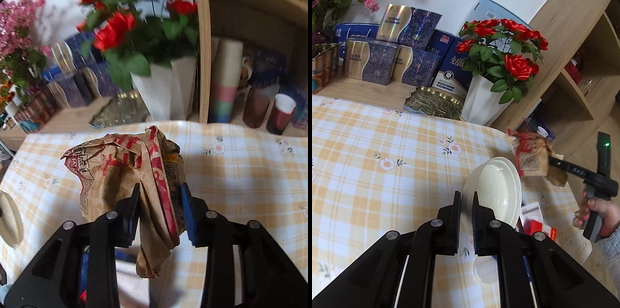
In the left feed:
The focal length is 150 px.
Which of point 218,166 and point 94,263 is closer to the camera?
point 94,263

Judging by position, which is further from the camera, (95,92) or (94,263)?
(95,92)

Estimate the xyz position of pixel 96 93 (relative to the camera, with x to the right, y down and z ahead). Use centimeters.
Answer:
(-25.9, -27.0, 58.2)

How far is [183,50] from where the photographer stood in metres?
0.230

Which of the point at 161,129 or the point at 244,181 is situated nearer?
the point at 244,181

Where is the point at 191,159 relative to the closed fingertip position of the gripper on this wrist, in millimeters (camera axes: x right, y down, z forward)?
(70, -23, 161)

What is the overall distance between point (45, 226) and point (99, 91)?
0.549 metres

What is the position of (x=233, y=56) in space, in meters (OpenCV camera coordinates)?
(0.156, -0.196, 0.212)

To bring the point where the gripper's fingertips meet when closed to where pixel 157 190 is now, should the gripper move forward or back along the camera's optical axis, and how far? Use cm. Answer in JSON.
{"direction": "back", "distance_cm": 2.9}

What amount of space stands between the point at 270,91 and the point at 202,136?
16.51 inches

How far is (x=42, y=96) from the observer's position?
54.2 centimetres

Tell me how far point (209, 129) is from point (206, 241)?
30.0 centimetres

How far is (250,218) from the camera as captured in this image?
19.1 centimetres

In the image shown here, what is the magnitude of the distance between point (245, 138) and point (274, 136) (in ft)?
0.349

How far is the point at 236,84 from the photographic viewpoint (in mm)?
265

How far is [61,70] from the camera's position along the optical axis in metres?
0.483

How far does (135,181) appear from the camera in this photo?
11.7 centimetres

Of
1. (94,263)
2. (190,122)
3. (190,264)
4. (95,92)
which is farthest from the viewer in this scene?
(95,92)

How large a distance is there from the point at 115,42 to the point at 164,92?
0.544 ft

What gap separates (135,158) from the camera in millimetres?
121

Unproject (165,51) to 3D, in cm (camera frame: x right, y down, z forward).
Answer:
(1.8, -18.7, 21.9)

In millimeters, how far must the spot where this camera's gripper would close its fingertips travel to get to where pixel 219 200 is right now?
152

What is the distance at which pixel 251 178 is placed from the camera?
0.235 meters

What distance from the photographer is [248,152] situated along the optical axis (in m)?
0.268

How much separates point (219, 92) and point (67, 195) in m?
0.419

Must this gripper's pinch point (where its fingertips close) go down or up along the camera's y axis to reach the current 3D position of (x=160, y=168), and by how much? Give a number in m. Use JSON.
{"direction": "up", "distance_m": 0.024}

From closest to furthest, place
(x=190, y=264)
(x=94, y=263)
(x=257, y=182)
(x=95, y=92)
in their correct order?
(x=94, y=263) < (x=190, y=264) < (x=257, y=182) < (x=95, y=92)
